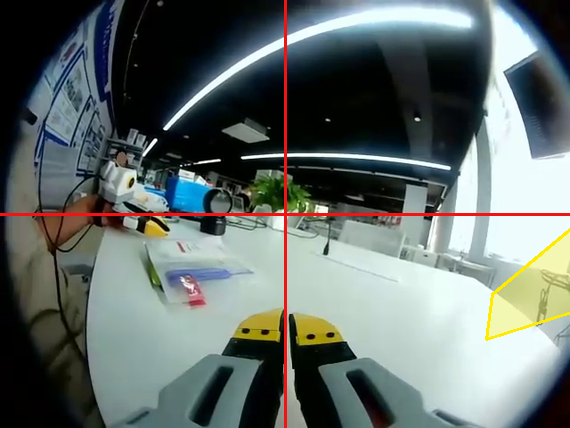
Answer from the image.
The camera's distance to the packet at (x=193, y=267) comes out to 0.218 meters.
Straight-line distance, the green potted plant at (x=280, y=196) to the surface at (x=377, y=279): 0.728 meters.
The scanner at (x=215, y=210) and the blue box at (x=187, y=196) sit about 0.354 meters from each other.
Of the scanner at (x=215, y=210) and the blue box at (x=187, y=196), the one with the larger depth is the blue box.
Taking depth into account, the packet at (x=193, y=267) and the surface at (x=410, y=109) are 3.059 meters apart.
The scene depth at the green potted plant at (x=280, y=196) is 1.033 meters.
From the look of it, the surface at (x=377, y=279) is 0.420 meters from the camera.
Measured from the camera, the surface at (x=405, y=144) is 2.972 meters away.
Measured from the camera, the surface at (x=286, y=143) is 4.392 meters away.
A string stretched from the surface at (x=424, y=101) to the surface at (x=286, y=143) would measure 3.324 meters.
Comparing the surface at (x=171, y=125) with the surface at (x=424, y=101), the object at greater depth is the surface at (x=171, y=125).
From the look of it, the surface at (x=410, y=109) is 2.030 meters from the camera.
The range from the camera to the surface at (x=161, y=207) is 0.586 meters.
